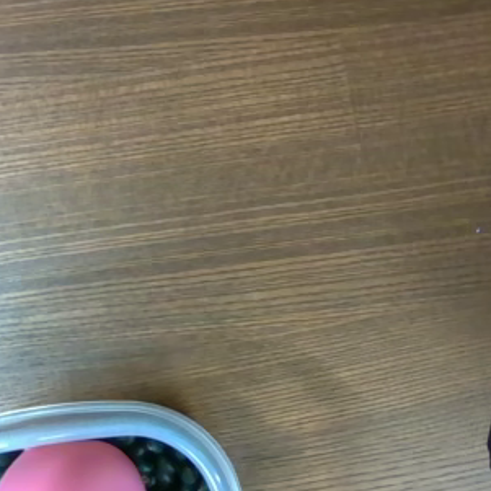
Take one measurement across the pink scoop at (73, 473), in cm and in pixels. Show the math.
True size ≈ 5.1 cm
Edge pixels: (5, 473), (137, 473)
Apparent size = 137 - 5 = 132 px
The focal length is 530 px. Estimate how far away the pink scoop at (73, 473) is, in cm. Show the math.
Depth = focal length × true size / apparent size = 530 × 5.1 / 132 = 20.5 cm
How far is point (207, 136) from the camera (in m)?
0.278
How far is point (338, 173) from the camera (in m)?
0.278
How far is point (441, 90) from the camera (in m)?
0.283
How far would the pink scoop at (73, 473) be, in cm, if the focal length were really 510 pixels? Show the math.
Depth = focal length × true size / apparent size = 510 × 5.1 / 132 = 19.7 cm
